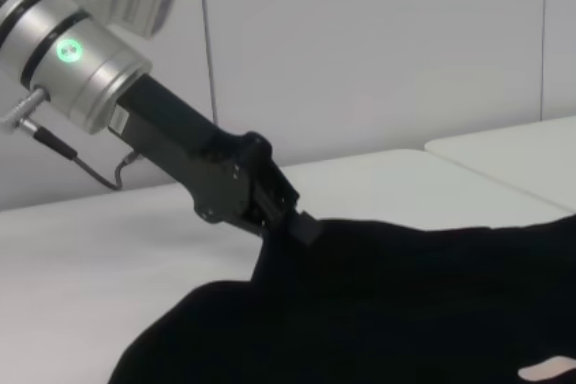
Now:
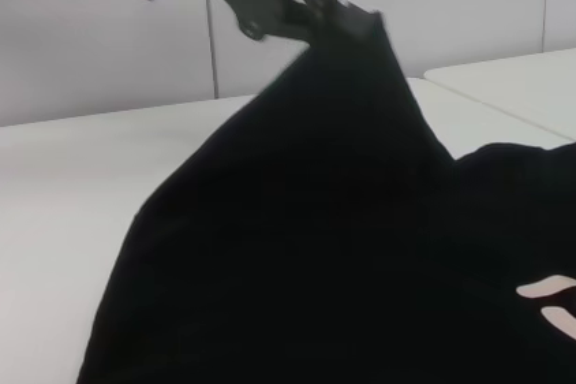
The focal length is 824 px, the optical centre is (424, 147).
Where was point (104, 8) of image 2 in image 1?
hidden
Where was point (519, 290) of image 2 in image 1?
[521, 373]
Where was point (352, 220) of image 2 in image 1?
[354, 302]
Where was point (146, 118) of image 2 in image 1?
[151, 199]
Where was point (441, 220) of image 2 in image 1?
[442, 300]
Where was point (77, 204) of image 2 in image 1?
[81, 291]
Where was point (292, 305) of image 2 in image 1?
out of view
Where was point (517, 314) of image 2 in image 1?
out of view
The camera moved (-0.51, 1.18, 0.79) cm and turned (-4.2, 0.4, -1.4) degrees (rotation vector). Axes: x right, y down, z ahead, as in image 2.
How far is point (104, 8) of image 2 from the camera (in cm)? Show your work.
Same point in image 1: hidden, so can't triangulate
Estimated depth ≈ 73.0 cm
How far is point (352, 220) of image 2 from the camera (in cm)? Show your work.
Same point in image 1: (354, 302)
Lens distortion: small
With the camera's turn undone = (354, 302) rotated by (4.2, -0.4, 1.4) degrees = (346, 238)
Disparity in y = 238 - 220 = 18 px
Pixels from centre = 238 - 147 = 91 px
Depth = (focal length · move down - pixels from centre · move ahead) / disparity = (824 · 1.18 - 91 · 0.79) / 18 = (972.32 - 71.89) / 18 = 900.43 / 18 = 50.0 cm
